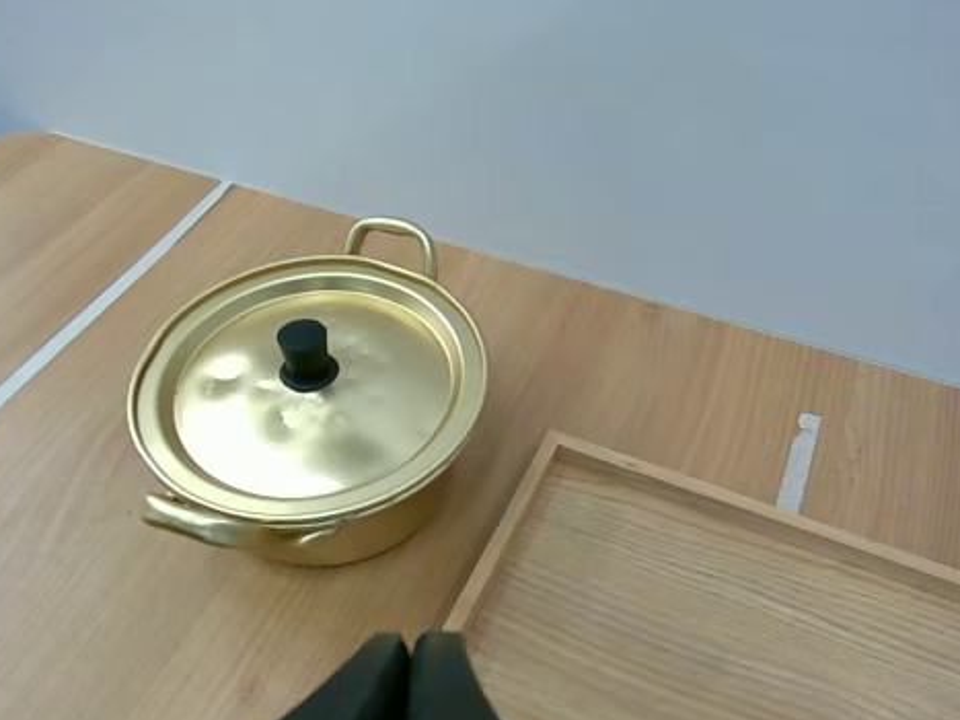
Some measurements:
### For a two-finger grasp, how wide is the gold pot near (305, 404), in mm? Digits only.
161

